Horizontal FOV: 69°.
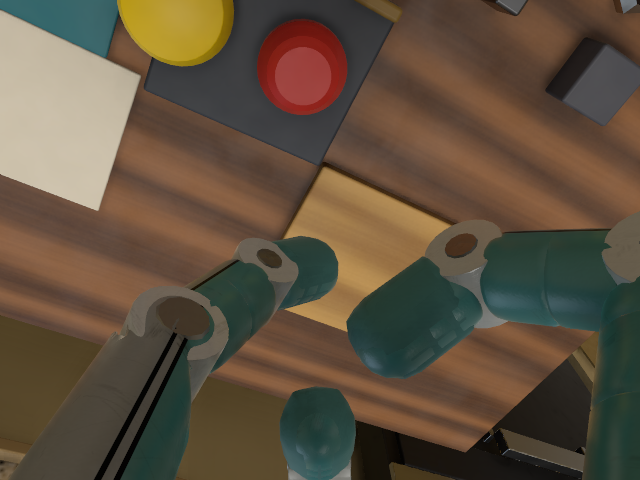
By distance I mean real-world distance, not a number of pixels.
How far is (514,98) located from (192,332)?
27.9cm

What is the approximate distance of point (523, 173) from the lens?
32.3cm

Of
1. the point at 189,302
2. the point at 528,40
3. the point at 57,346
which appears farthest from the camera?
the point at 57,346

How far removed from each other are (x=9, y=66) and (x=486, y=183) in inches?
11.96

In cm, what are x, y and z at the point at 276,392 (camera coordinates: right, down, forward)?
(-4.0, 13.9, 42.6)

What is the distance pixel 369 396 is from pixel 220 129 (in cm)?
28.0

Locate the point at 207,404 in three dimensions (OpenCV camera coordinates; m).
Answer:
(-0.150, 0.220, 0.624)

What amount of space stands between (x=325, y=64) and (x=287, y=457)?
0.167 metres

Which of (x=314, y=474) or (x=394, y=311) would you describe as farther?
(x=314, y=474)

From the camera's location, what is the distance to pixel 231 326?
9.0cm

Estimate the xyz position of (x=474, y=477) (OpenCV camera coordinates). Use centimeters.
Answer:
(21.5, 33.0, 65.0)

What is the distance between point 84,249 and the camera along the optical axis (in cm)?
33.4

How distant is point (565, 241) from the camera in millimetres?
79

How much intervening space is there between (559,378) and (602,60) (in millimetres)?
951

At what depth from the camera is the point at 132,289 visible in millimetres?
355

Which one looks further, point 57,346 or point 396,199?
point 57,346

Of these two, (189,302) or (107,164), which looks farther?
(107,164)

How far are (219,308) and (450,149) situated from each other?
255 millimetres

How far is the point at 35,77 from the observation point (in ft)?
0.882

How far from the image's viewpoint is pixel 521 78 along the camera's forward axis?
0.288m

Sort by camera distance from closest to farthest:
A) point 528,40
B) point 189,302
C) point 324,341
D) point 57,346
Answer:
point 189,302
point 528,40
point 324,341
point 57,346

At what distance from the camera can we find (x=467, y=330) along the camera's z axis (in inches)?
3.63

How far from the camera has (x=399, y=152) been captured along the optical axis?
0.309 m
